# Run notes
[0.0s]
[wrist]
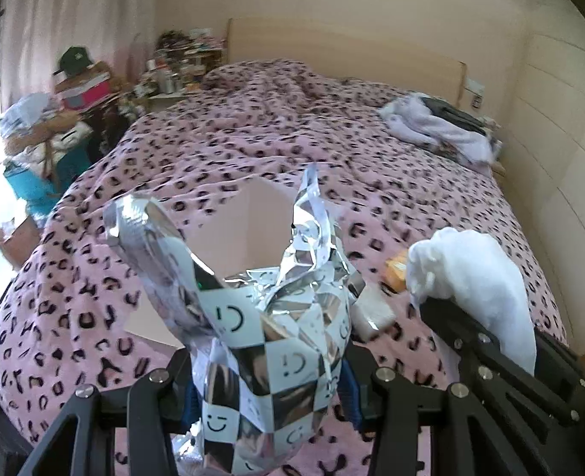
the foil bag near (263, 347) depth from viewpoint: 65 mm
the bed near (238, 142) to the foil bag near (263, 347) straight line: 779 mm
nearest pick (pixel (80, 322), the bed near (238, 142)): pixel (80, 322)
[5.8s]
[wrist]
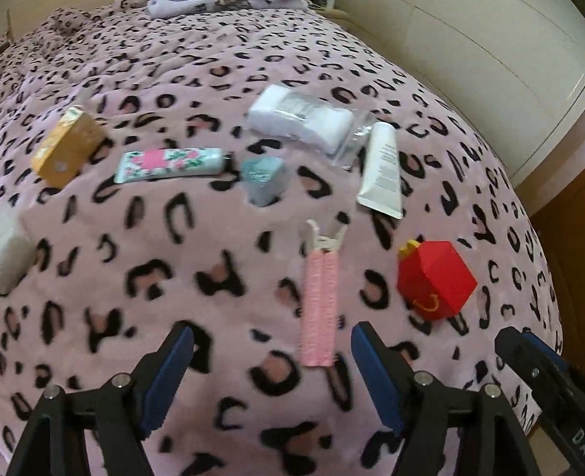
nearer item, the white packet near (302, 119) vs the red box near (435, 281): the red box
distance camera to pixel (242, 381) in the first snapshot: 65 mm
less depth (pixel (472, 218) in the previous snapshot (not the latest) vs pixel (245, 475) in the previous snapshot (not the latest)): pixel (245, 475) in the previous snapshot (not the latest)
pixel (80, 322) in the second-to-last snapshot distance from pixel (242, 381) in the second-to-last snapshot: 436 mm
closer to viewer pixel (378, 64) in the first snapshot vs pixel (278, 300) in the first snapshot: pixel (278, 300) in the first snapshot
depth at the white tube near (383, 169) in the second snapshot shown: 227 mm
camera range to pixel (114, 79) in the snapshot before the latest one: 992 mm
